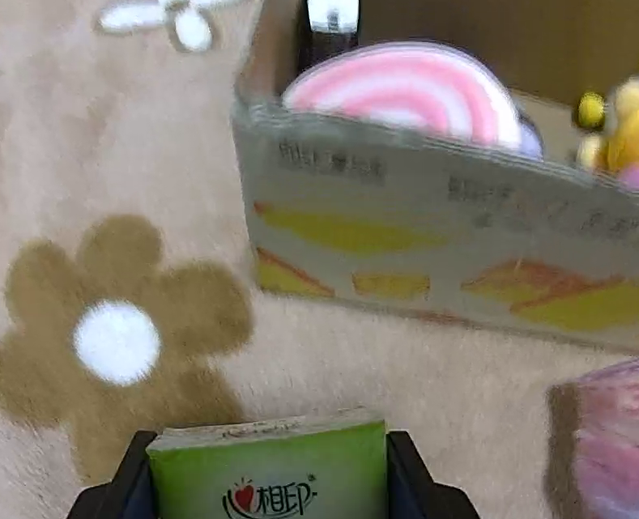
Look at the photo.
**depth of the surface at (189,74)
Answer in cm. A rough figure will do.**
Around 25cm.

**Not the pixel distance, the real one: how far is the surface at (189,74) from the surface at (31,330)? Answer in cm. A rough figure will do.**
Straight line: 16cm.

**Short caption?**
Gripper holding a green packet

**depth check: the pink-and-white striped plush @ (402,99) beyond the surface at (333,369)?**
Nope.

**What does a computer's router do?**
A router passes data between networks, such as a home network and the internet.

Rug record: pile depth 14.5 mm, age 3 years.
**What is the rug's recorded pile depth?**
The rug's recorded pile depth is 14.5 mm.

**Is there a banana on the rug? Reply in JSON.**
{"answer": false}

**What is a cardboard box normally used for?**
It is used for storing or carrying things.

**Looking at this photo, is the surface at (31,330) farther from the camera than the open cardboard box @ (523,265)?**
Yep.

